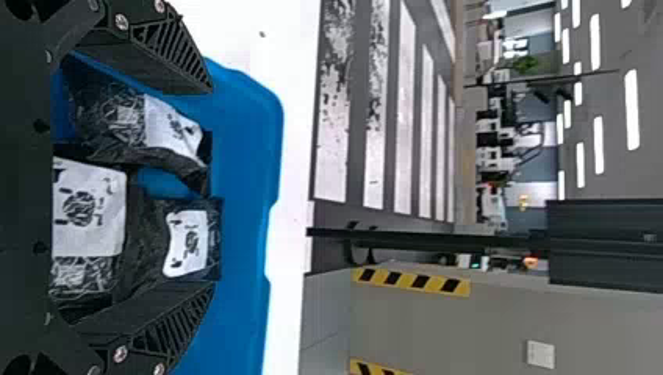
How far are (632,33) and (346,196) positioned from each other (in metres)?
5.053

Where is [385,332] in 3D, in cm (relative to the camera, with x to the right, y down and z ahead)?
(33.1, 98.1, 227.1)

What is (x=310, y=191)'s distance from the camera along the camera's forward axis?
196.7cm

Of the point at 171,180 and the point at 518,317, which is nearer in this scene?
the point at 171,180

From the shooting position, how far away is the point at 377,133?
292.0 cm

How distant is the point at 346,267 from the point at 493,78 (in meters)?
6.152

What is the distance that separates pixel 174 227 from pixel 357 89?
2.426m

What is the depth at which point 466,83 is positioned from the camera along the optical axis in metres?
6.653

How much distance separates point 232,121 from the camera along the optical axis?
376mm

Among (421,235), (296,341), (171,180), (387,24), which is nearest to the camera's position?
(171,180)

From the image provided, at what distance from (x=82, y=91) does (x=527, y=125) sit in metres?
7.794

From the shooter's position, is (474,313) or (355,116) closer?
(474,313)

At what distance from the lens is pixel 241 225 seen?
36.7 cm

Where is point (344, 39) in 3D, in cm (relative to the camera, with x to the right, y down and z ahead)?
(6.1, -103.6, 239.4)

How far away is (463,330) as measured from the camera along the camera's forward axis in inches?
80.97

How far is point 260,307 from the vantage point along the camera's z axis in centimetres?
35.2

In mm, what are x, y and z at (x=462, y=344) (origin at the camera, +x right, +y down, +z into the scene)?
(765, 964, 2049)

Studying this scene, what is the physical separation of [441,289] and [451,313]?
0.148 m

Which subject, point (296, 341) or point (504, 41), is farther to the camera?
point (504, 41)

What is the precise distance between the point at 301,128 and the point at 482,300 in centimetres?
192.0

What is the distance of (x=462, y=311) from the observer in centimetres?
207.7

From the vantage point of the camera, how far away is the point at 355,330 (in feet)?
7.761

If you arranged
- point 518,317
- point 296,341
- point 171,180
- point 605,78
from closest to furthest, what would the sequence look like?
1. point 171,180
2. point 296,341
3. point 518,317
4. point 605,78
